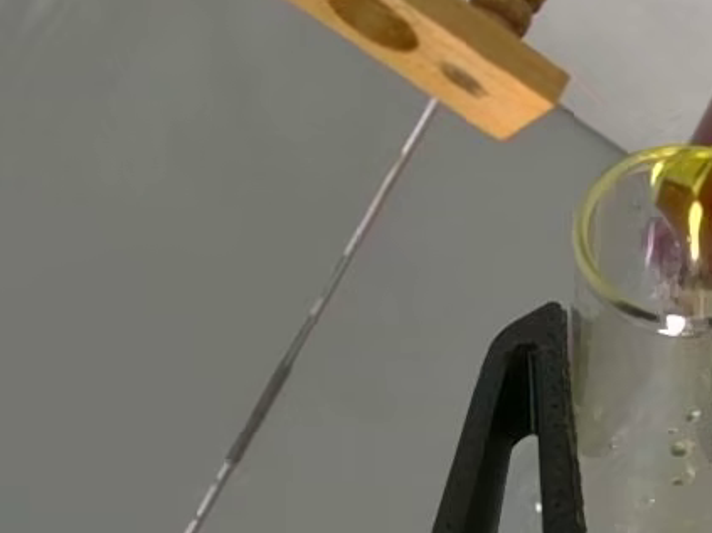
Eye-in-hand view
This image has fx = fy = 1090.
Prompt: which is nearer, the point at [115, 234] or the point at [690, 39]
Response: The point at [690, 39] sits closer.

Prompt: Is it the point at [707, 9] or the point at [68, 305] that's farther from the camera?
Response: The point at [68, 305], by depth.

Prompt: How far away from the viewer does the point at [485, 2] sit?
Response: 24.3 cm from the camera.

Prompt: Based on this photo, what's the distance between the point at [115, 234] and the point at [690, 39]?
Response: About 22.4 cm.

